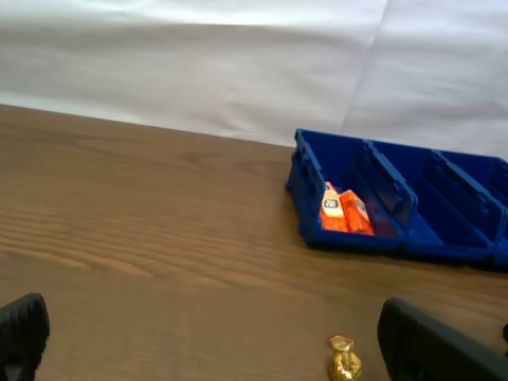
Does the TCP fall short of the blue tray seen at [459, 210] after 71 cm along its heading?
Nope.
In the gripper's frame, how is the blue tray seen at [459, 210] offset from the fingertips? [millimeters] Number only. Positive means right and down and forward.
(281, 125, 298)
